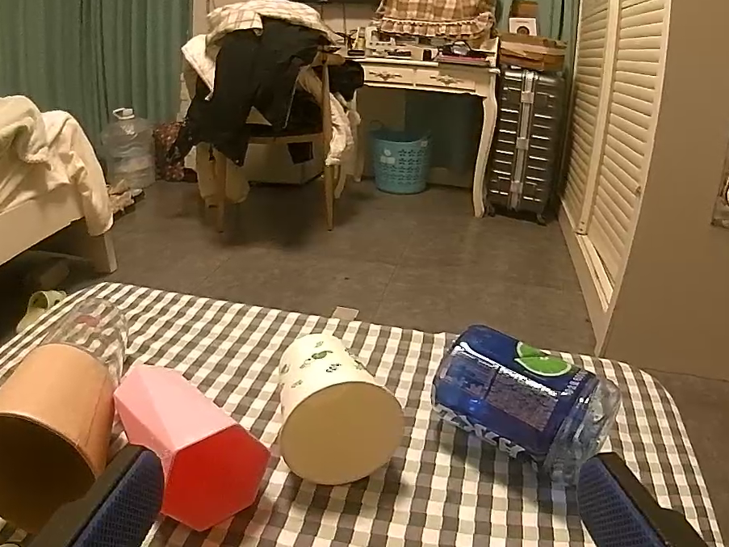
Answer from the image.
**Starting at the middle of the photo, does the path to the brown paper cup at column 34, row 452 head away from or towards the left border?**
Towards

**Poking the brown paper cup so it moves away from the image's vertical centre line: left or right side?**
Right

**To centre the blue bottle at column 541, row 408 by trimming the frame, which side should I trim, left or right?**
Left

